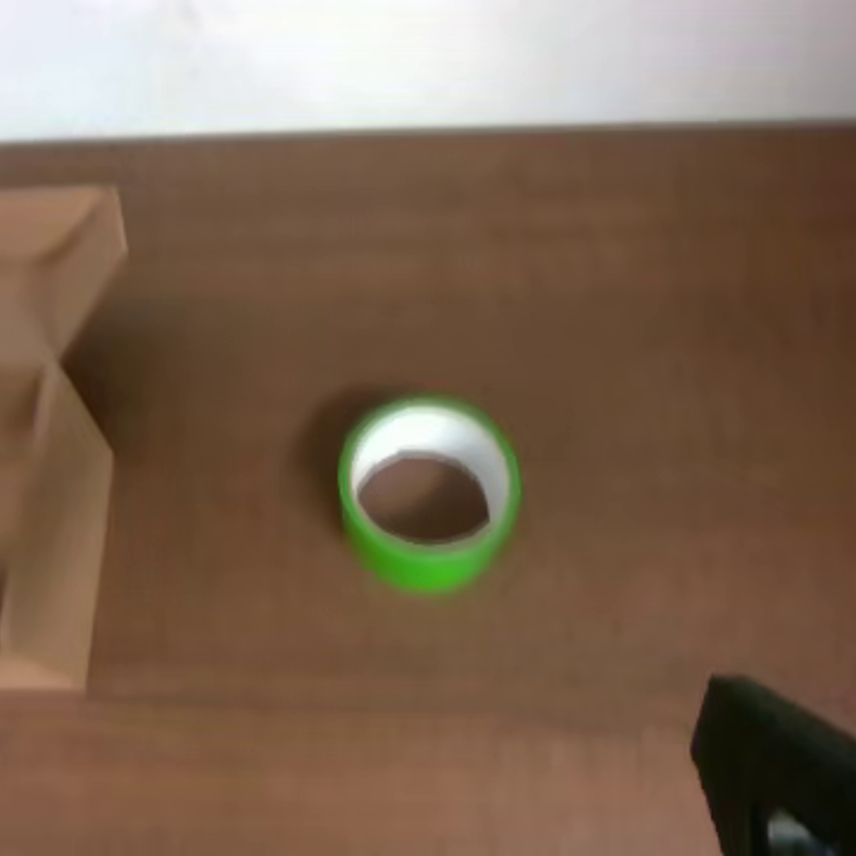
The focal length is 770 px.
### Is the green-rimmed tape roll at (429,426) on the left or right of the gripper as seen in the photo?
Pretty sure it's right.

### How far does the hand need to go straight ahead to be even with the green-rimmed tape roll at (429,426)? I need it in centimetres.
30.7 cm.

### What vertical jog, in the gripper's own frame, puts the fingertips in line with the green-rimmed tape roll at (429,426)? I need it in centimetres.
It's 10.2 cm down.

